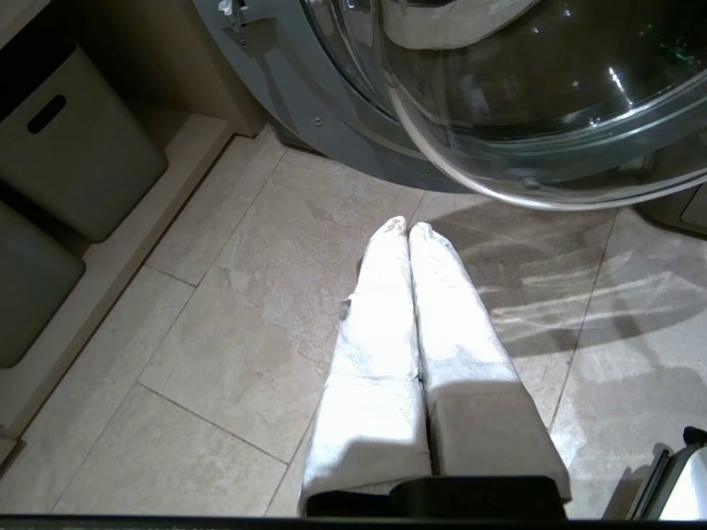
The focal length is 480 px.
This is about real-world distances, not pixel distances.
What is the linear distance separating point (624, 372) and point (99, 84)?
3.279 feet

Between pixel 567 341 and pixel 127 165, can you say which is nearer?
pixel 567 341

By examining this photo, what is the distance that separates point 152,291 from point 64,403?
10.24 inches

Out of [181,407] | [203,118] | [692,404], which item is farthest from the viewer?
[203,118]

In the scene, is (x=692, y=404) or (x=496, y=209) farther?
(x=496, y=209)

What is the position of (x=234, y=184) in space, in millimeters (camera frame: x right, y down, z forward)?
(-264, -180, 1074)

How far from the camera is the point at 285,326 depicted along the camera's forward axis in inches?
34.22

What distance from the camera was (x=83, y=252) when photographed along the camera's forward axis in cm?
101.9

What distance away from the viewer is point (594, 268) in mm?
786

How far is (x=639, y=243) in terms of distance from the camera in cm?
78.7

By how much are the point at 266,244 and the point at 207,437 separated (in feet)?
1.240

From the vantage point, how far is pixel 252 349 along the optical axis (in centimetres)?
86.2

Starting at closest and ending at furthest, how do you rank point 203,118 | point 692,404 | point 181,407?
point 692,404, point 181,407, point 203,118

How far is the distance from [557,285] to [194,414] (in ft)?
2.147

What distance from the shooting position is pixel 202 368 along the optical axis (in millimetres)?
869

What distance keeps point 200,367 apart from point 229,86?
554 millimetres

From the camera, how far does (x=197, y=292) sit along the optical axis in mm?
954

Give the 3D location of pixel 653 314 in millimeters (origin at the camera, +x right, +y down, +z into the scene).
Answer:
(466, 77, 728)

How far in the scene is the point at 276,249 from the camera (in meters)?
0.957

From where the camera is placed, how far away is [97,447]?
0.846 m

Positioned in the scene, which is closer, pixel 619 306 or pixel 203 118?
pixel 619 306

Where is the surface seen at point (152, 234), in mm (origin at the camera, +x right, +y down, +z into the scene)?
(-424, -65, 1022)

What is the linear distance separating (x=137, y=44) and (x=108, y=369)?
2.125ft
